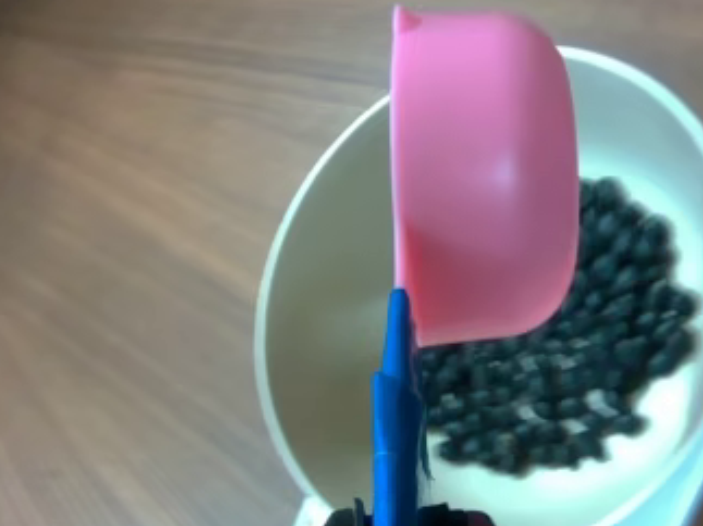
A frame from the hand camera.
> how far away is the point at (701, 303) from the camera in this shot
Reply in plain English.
It's 0.227 m away.
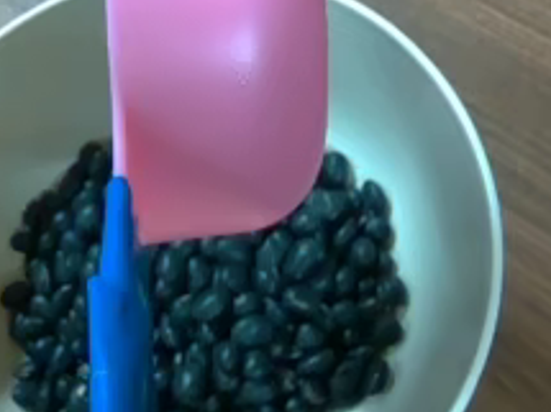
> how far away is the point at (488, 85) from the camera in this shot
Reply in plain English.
It's 0.323 m away.
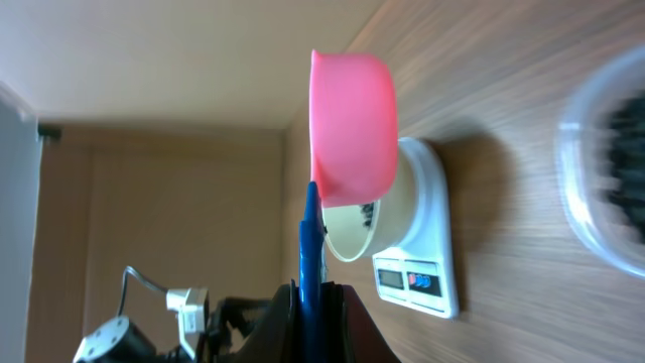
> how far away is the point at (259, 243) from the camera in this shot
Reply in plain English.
It's 1.132 m away.
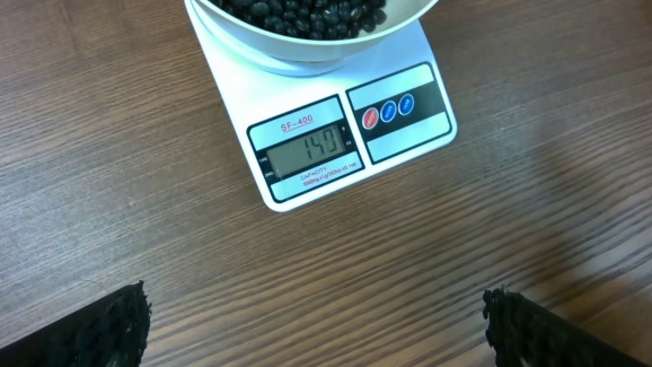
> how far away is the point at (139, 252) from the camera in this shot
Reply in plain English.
It's 0.248 m away.
